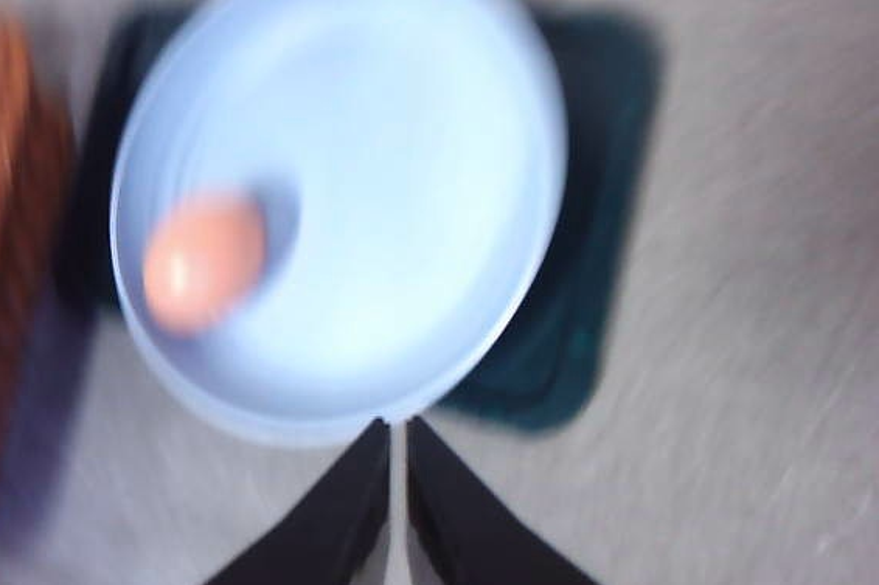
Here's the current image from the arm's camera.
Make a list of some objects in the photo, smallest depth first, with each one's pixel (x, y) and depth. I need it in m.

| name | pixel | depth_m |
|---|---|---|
| dark green tray | [544, 366] | 0.253 |
| brown egg | [207, 255] | 0.277 |

